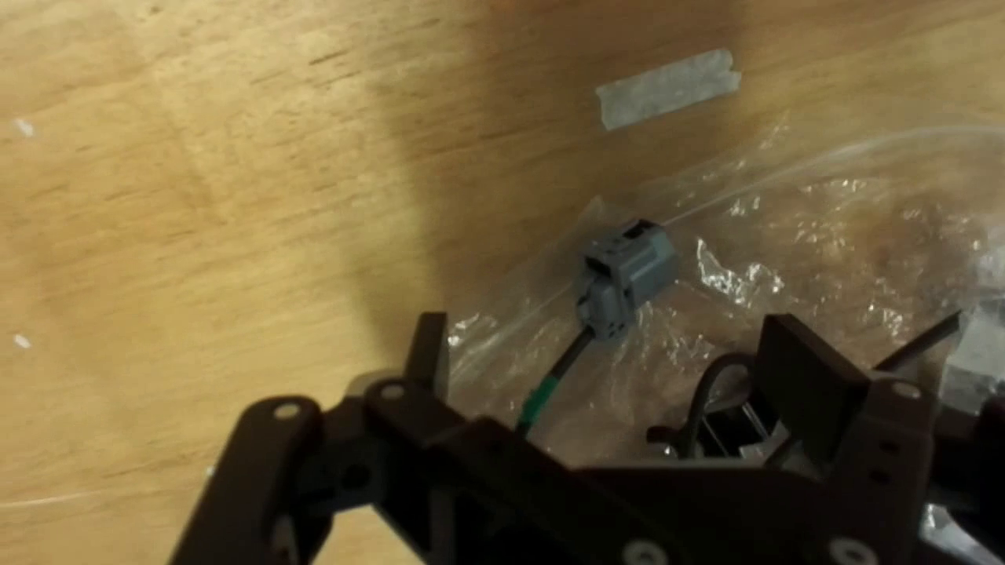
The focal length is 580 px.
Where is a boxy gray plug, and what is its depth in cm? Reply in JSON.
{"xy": [630, 257], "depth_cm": 17.1}
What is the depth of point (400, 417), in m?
0.106
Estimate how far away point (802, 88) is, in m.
0.172
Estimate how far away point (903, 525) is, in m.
0.072
